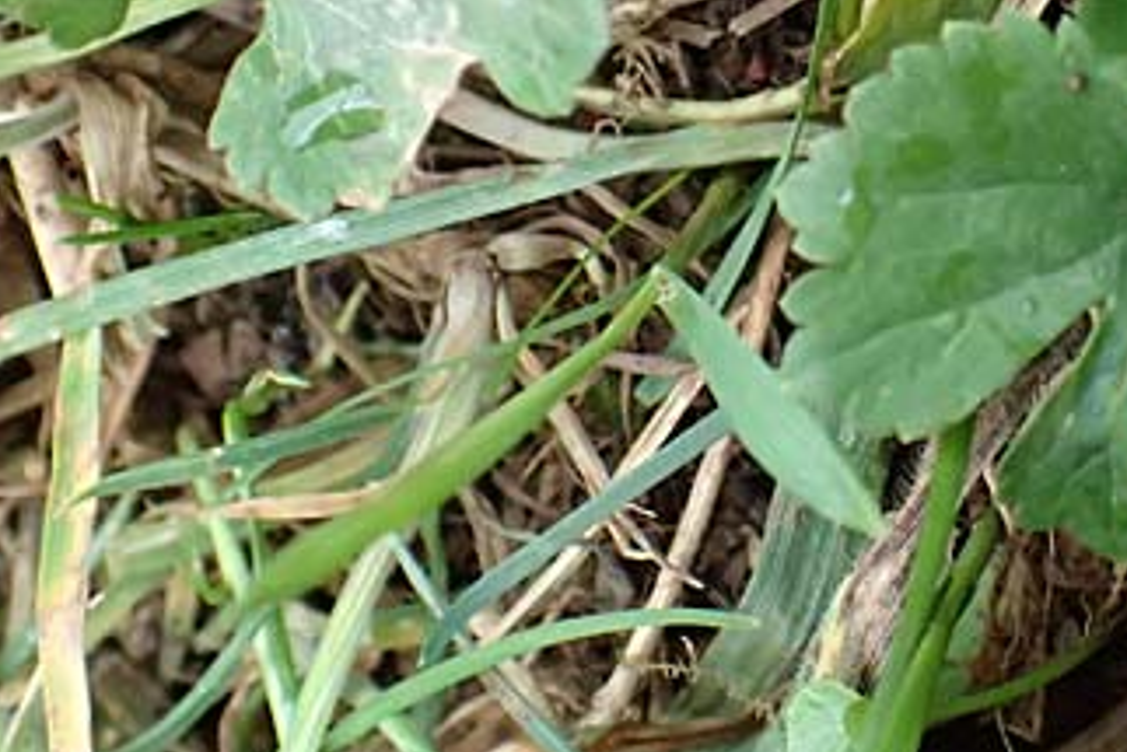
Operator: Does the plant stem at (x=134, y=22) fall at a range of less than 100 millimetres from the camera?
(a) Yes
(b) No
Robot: (b) No
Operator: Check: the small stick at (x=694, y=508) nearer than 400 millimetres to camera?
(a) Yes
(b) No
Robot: (a) Yes
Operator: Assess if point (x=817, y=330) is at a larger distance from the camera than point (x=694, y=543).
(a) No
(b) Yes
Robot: (a) No
